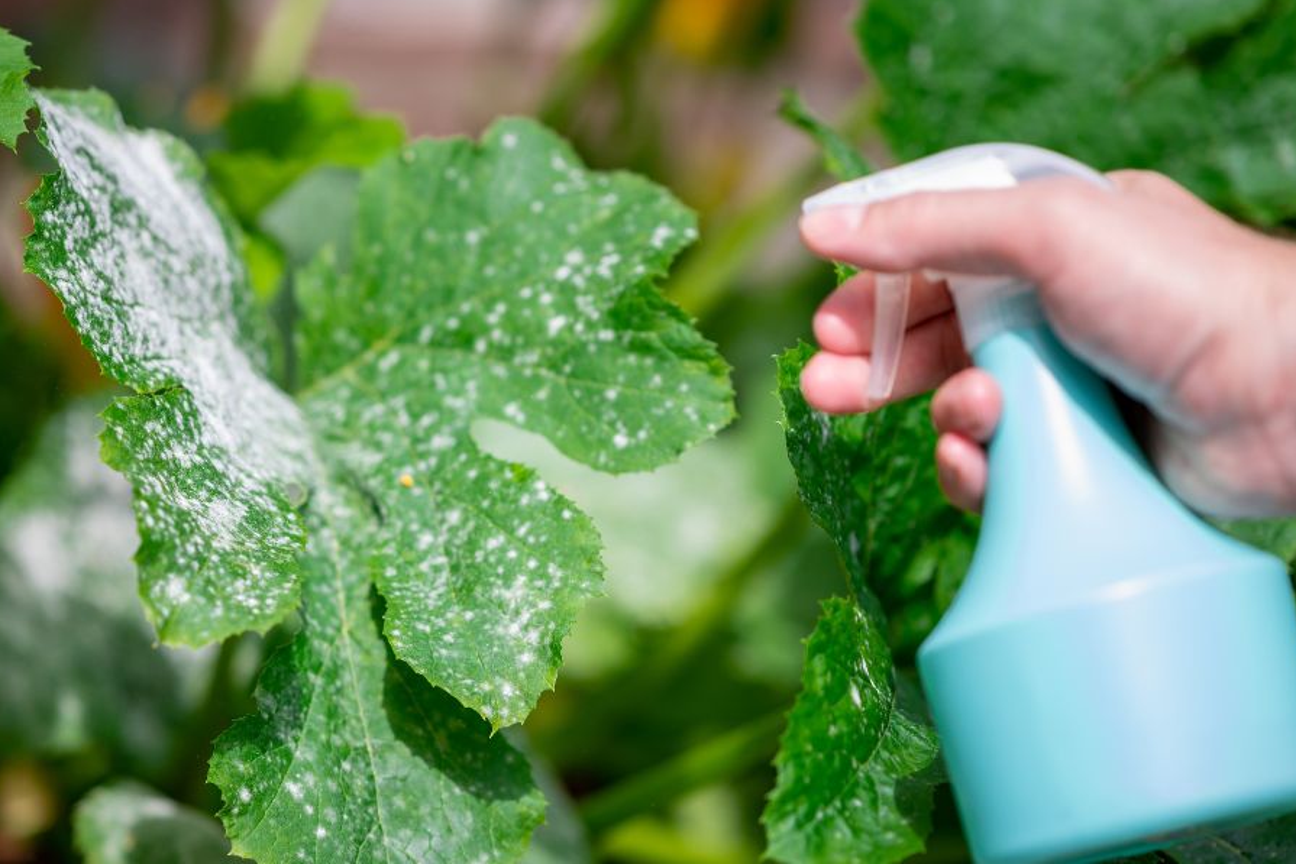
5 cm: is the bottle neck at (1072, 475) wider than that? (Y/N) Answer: N
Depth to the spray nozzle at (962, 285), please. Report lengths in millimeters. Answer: 463 mm
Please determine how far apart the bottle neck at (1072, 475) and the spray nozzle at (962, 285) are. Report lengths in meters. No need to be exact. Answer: 0.05 m
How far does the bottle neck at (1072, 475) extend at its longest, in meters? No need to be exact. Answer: 0.06 m
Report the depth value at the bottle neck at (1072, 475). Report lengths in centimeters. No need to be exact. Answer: 45 cm
